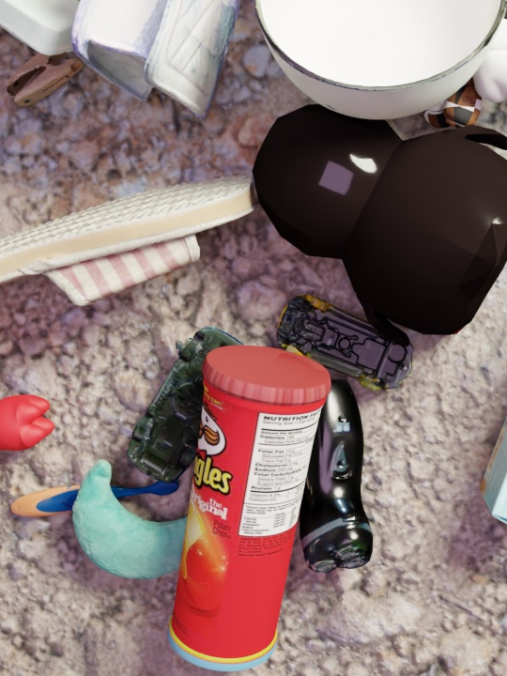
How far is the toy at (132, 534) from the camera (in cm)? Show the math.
Edge pixels: (77, 492), (179, 566)
Physical span across the line of sight ≈ 9.5 cm
Span in pixels = √((179 - 77)² + (566 - 492)²) = 126 px
Focal length ≈ 860 px
Depth = focal length × physical span / span in pixels = 860 × 9.5 / 126 = 64.8 cm
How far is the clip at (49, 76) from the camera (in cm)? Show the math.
Edge pixels: (14, 101), (75, 56)
Physical span across the line of sight ≈ 5.7 cm
Span in pixels = √((75 - 14)² + (101 - 56)²) = 76 px
Depth = focal length × physical span / span in pixels = 860 × 5.7 / 76 = 64.5 cm
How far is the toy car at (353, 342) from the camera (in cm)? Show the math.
Edge pixels: (279, 318), (410, 370)
Physical span across the line of sight ≈ 10.5 cm
Span in pixels = √((410 - 279)² + (370 - 318)²) = 141 px
Depth = focal length × physical span / span in pixels = 860 × 10.5 / 141 = 64.0 cm
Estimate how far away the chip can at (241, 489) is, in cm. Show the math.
Edge pixels: (273, 348), (204, 667)
Physical span across the line of sight ≈ 23.0 cm
Span in pixels = √((273 - 204)² + (667 - 348)²) = 326 px
Depth = focal length × physical span / span in pixels = 860 × 23.0 / 326 = 60.7 cm
